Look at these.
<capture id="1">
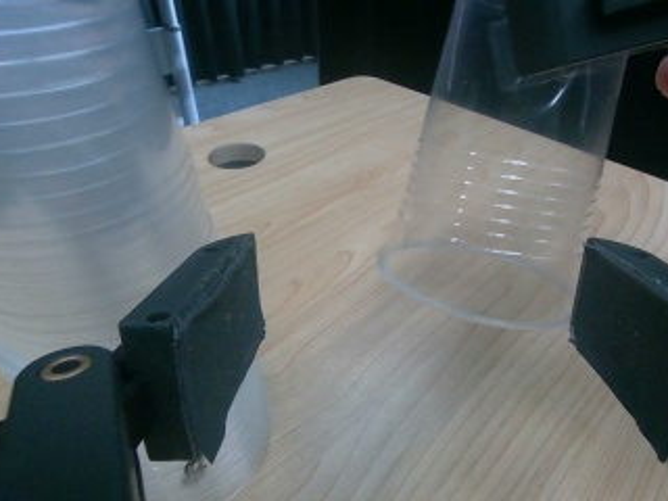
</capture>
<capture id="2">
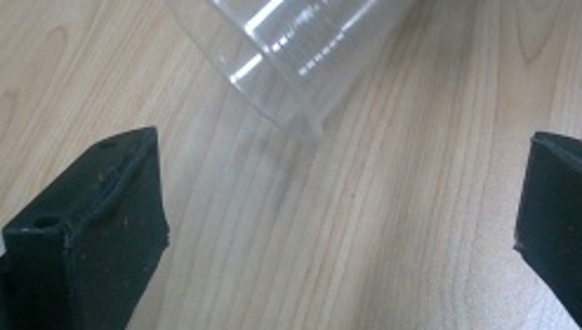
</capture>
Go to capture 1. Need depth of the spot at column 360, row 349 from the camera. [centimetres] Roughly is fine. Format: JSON {"answer_cm": 24}
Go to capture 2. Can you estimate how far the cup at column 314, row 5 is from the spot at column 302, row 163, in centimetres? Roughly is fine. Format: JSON {"answer_cm": 6}
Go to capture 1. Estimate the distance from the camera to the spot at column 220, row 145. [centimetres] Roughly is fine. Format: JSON {"answer_cm": 43}
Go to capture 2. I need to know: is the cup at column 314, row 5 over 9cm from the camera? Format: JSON {"answer": true}
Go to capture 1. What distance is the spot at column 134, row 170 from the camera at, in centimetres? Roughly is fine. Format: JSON {"answer_cm": 11}
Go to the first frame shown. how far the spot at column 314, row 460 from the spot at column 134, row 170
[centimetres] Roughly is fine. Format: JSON {"answer_cm": 14}
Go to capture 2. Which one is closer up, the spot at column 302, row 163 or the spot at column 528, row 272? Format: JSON {"answer": "spot at column 528, row 272"}
